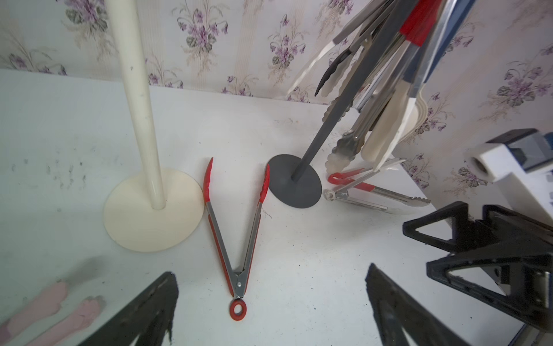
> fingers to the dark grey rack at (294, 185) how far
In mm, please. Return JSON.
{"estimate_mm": 340}
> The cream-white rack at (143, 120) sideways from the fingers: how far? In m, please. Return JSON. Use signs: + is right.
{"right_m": -0.127}
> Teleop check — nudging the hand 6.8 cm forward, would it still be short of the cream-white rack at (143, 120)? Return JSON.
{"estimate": true}
